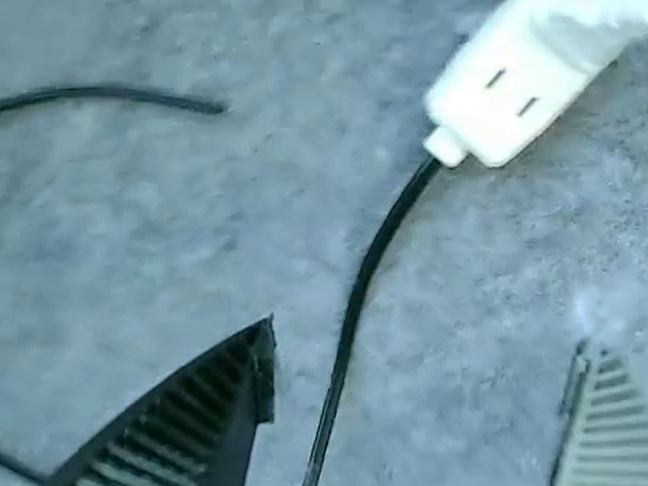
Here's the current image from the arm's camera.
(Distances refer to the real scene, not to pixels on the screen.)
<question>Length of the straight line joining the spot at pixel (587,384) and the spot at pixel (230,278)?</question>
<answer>Just about 14.3 cm.</answer>
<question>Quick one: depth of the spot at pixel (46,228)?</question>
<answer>Estimated at 22.3 cm.</answer>
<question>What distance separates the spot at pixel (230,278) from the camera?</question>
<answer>Estimated at 22.7 cm.</answer>
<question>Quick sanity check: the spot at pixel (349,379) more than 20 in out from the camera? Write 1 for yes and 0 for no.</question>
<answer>0</answer>
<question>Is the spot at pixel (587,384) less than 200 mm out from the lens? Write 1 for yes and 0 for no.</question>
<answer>1</answer>
